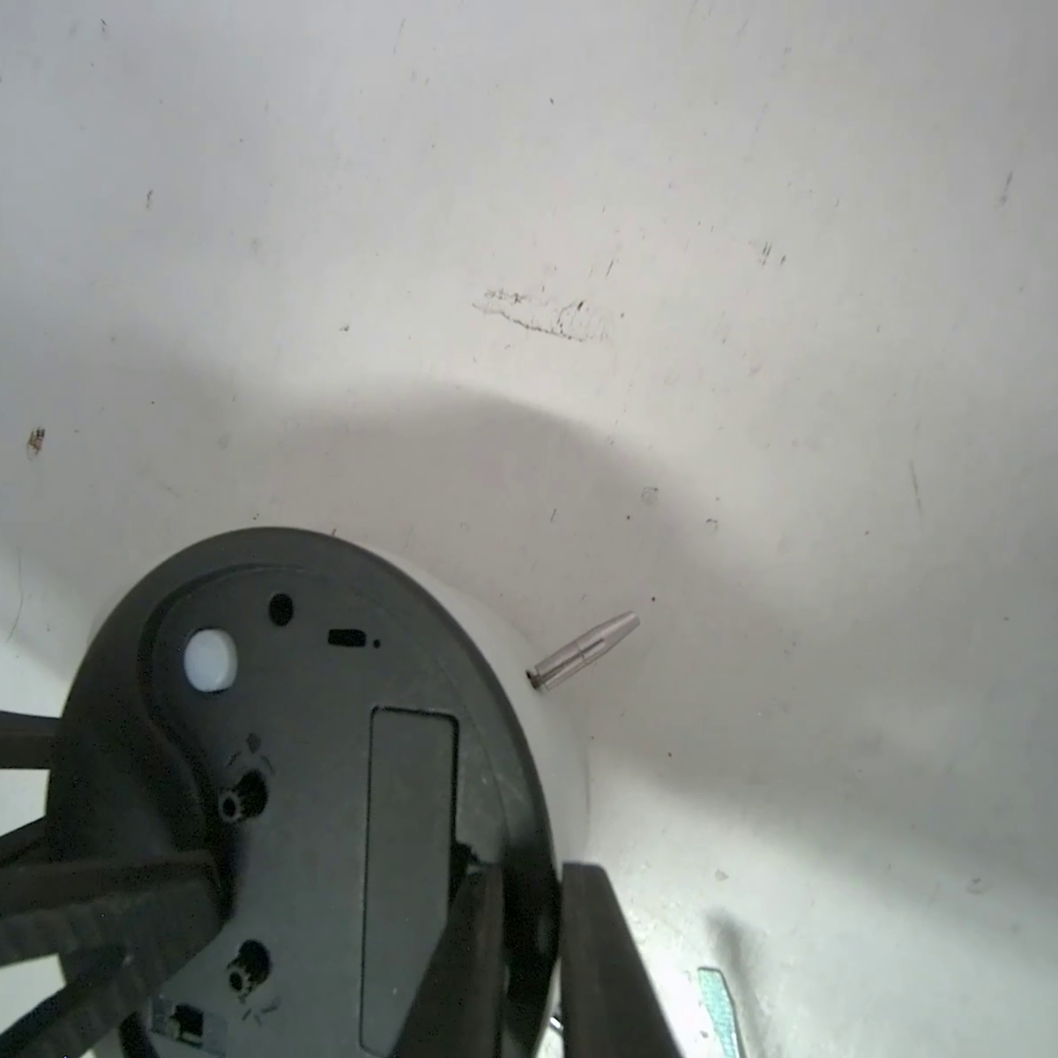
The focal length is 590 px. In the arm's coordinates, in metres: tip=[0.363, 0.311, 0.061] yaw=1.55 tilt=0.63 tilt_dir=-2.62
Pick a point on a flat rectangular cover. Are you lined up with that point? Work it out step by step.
Flat rectangular cover: pixel (413, 870)
Going straight down, the gripper lands at: (553, 779)
Error right in the image: about -0.011 m
Error up in the image: about 0.001 m
Image right, in the arm's axes = (cos(yaw), sin(yaw)) = (cos(1.55), sin(1.55)) = (0.021, 1.000)
Image up, in the arm's axes = (-sin(yaw), cos(yaw)) = (-1.000, 0.021)
Move = error right * image right + error up * image up = -0.011 * (0.021, 1.000) + 0.001 * (-1.000, 0.021) = (-0.001, -0.011) m
New position = tip + move = (0.363, 0.311) + (-0.001, -0.011) = (0.362, 0.300) m
Distance to move = sqrt((-0.001)^2 + (-0.011)^2) = 0.011 m
Lined up (within 0.02 m)? 0.011 < 0.02, so yes
